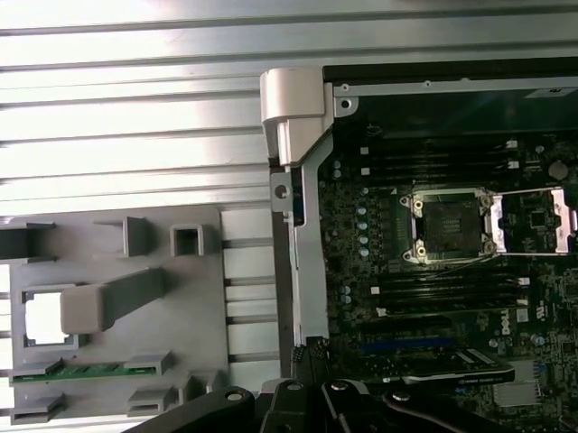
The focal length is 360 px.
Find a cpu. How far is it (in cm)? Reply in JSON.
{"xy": [39, 317], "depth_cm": 34.9}
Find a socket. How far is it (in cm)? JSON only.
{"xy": [449, 226], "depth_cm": 35.9}
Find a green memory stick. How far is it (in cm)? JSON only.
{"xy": [86, 370], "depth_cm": 34.9}
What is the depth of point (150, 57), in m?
0.380
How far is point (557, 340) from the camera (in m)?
0.360
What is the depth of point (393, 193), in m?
0.361
